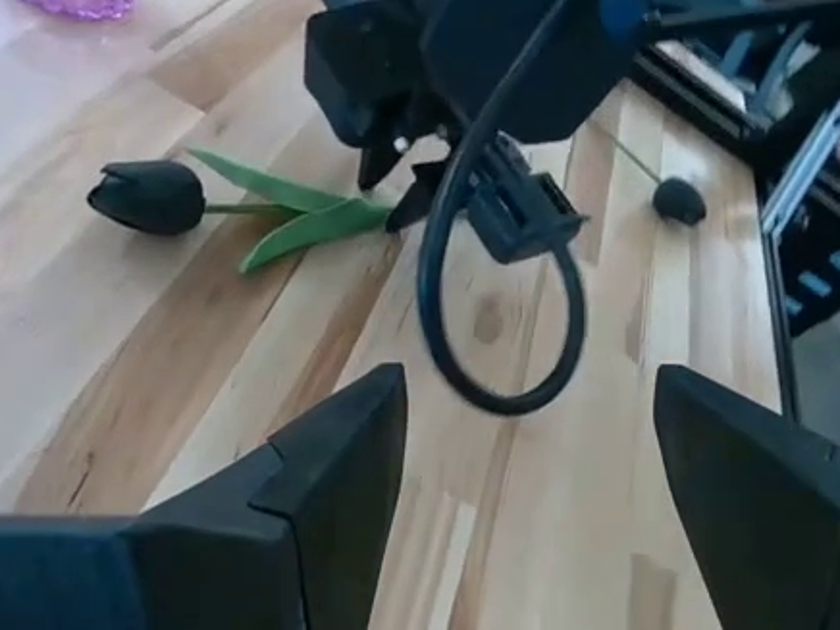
[INFO] alignment offset from the gripper axis to the dark tulip seen at (151,195): Left 6.0 in; up 0.1 in
[INFO] axial distance tip to the dark tulip seen at (151,195): 6.6 in
